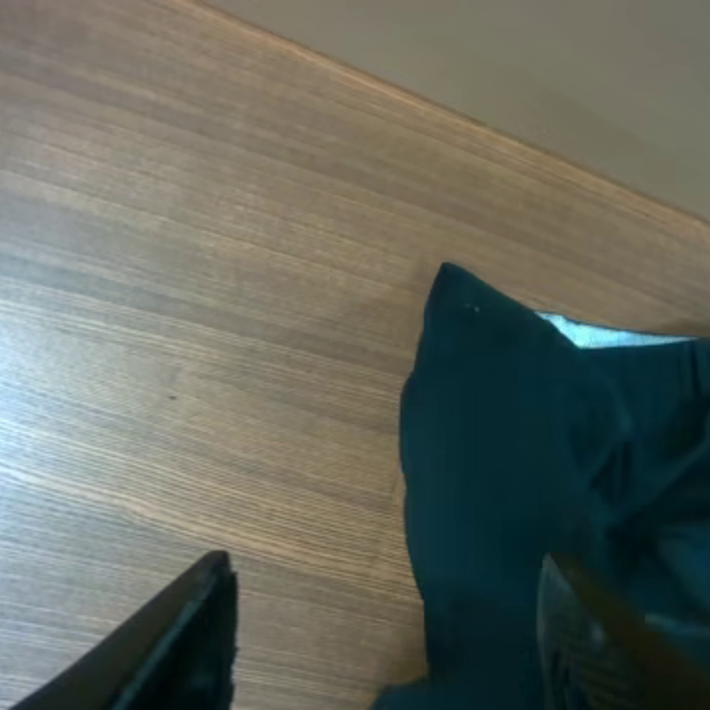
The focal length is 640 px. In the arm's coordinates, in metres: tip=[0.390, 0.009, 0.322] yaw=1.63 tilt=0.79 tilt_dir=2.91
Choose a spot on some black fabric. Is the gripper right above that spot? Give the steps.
Black fabric: pixel (618, 454)
Going straight down, the gripper lands at: (244, 554)
Offset right in the image ≈ 0.262 m
Offset up in the image ≈ 0.071 m
Image right, in the arm's axes = (cos(yaw), sin(yaw)) = (cos(1.63), sin(1.63)) = (-0.059, 0.998)
Image up, in the arm's axes = (-sin(yaw), cos(yaw)) = (-0.998, -0.059)
Move = offset right * image right + offset up * image up = 0.262 * (-0.059, 0.998) + 0.071 * (-0.998, -0.059) = (-0.086, 0.257) m
Goal = tip + move = (0.390, 0.009) + (-0.086, 0.257) = (0.304, 0.266) m
Length of the move = sqrt((-0.086)^2 + 0.257^2) = 0.271 m
Lined up (within 0.02 m)? 0.271 >= 0.02, so no
